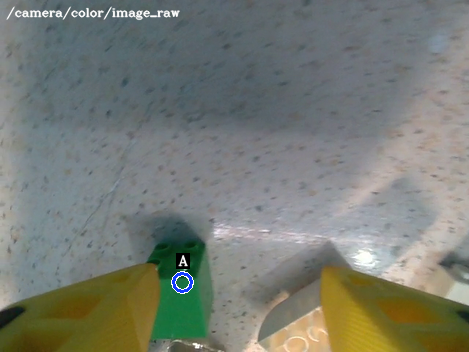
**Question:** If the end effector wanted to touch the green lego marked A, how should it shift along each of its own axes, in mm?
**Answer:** Left 28 mm, then down 38 mm, then forward 33 mm

